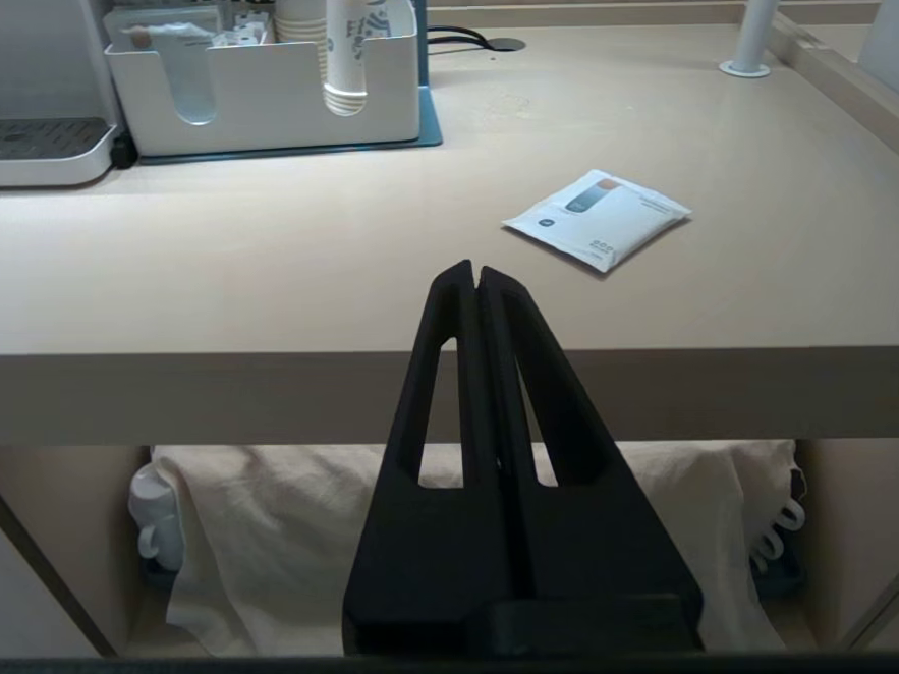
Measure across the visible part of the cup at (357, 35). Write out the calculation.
Real size ≈ 5.5 cm
Edges: (327, 36), (389, 35)
Size in pixels = √((389 − 327)² + (36 − 35)²) = 62 px
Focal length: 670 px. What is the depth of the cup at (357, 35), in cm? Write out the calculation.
Distance = focal length × real size ÷ size in pixels = 670 × 5.5 ÷ 62 = 59.4 cm
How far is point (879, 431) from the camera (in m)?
0.479
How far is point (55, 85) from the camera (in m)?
0.634
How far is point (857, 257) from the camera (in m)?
0.491
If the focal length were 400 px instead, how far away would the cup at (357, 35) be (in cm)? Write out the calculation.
Distance = focal length × real size ÷ size in pixels = 400 × 5.5 ÷ 62 = 35.5 cm
